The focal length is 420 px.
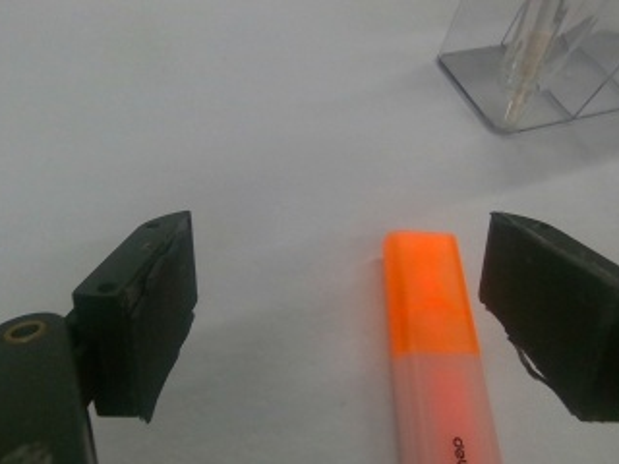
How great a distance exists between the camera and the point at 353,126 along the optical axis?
0.184 meters

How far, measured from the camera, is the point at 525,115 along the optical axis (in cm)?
18.1

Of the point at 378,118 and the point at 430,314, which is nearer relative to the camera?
the point at 430,314

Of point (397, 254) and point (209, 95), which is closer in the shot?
point (397, 254)

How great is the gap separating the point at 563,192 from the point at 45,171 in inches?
8.12

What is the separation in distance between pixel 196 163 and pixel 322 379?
0.094 meters

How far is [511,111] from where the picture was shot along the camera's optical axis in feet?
0.595

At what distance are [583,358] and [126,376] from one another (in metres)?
0.074

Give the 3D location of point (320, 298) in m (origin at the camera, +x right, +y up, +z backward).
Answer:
(0.003, -0.022, -0.139)

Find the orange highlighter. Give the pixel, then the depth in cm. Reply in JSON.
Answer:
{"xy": [436, 339], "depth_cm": 12.0}

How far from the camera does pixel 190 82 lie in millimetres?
187

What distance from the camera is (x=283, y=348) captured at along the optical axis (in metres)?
0.129

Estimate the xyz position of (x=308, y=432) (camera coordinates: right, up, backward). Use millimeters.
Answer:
(0, -56, -117)

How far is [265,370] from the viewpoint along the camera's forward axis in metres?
0.125

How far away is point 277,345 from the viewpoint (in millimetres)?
129

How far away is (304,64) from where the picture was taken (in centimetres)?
20.3

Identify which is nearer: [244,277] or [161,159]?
[244,277]

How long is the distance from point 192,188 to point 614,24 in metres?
0.160
